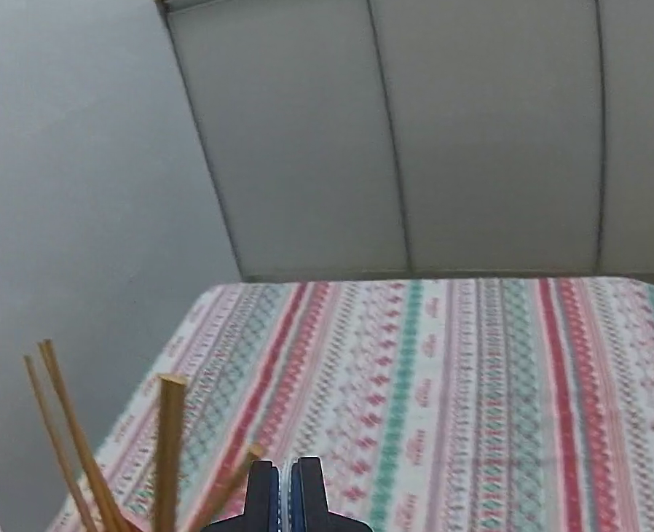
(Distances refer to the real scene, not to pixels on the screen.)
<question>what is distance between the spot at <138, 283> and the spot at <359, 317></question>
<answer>43.2 centimeters</answer>
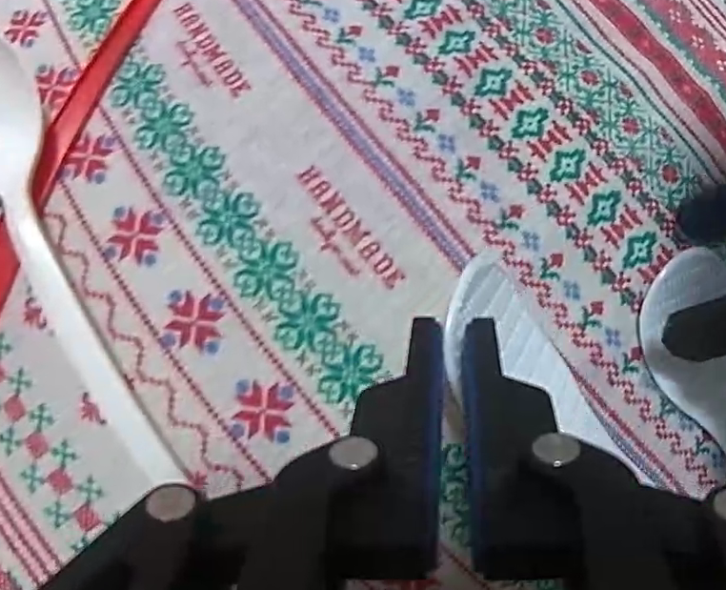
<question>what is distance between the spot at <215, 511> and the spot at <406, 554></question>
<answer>2.7 centimeters</answer>
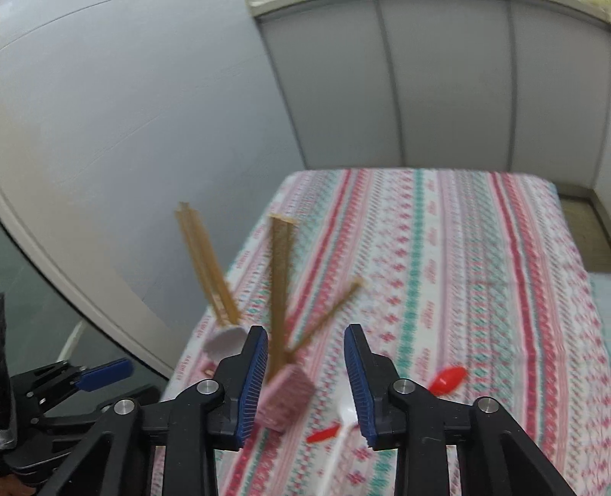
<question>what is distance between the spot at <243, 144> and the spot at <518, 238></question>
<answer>68.8 centimeters</answer>
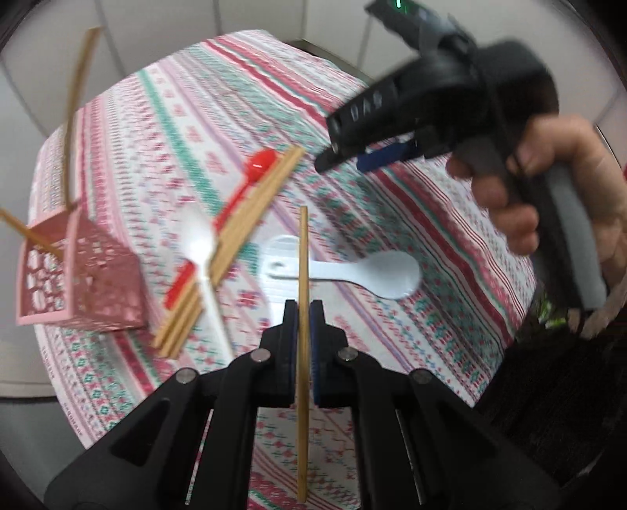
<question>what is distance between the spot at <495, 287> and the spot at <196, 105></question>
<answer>43.8 centimeters</answer>
